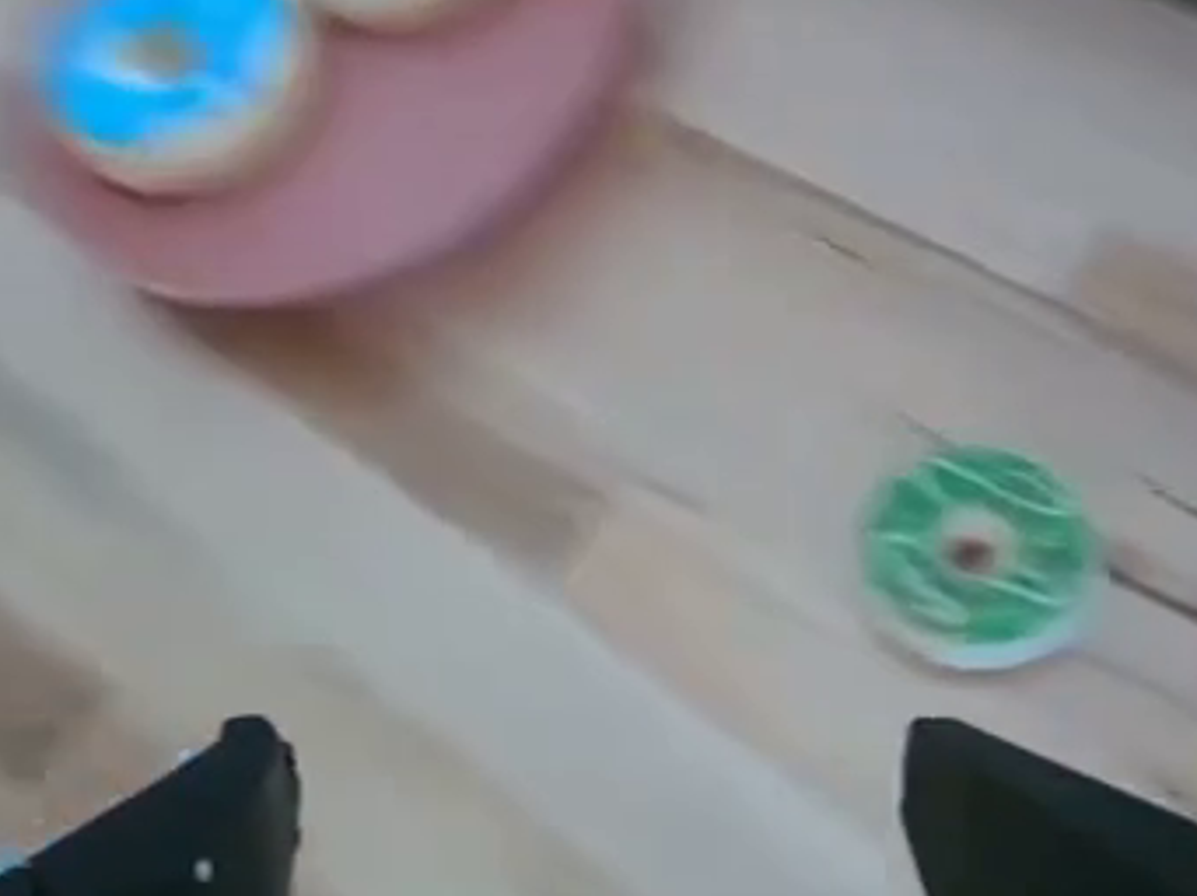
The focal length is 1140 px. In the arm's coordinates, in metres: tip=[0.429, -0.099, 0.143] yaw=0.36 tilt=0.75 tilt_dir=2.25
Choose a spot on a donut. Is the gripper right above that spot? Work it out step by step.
Donut: at (180, 75)
Going straight down, the gripper lands at: (736, 876)
Error right in the image ≈ -0.140 m
Error up in the image ≈ 0.225 m
Image right, in the arm's axes = (cos(yaw), sin(yaw)) = (cos(0.36), sin(0.36)) = (0.936, 0.352)
Image up, in the arm's axes = (-sin(yaw), cos(yaw)) = (-0.352, 0.936)
Move = error right × image right + error up × image up = -0.140 × (0.936, 0.352) + 0.225 × (-0.352, 0.936) = (-0.210, 0.161) m
New position = tip + move = (0.429, -0.099) + (-0.210, 0.161) = (0.219, 0.062) m
Distance to move = √((-0.210)² + 0.161²) = 0.265 m
Lined up (within 0.02 m)? 0.265 ≥ 0.02, so no
